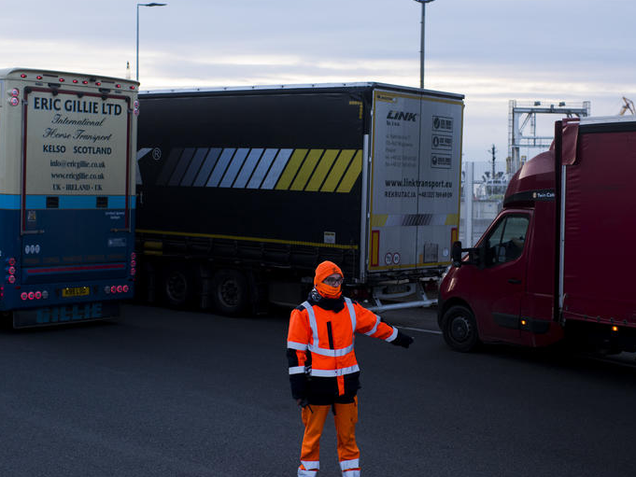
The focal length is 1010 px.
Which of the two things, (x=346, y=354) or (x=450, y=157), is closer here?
(x=346, y=354)

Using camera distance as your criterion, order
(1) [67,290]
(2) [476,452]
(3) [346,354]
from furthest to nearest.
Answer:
(1) [67,290], (2) [476,452], (3) [346,354]

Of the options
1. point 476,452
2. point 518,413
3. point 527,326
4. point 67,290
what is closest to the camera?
point 476,452

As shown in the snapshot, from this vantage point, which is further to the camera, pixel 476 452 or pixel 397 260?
pixel 397 260

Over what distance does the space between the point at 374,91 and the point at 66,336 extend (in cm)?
555

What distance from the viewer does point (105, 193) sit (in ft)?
47.9

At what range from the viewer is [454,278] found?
13.1 m

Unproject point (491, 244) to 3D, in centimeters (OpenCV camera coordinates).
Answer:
(219, 7, 1266)

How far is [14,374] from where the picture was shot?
36.3 feet

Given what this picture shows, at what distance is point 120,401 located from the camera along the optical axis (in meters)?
9.77

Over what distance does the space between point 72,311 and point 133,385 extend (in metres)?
4.34

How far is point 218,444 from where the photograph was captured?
26.8ft

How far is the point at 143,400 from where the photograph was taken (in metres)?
9.84

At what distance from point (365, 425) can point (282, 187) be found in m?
7.14

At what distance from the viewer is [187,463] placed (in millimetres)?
7624

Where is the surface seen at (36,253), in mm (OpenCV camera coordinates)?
(-3811, 201, 13722)

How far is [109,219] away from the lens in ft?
48.1

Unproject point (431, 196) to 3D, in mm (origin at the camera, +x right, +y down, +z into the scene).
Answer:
(1771, -653, 15614)

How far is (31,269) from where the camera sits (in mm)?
13676

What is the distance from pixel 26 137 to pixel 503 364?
6896mm

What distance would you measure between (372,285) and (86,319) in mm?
4213

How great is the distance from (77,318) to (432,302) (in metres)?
5.55

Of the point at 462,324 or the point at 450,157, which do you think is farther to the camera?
the point at 450,157
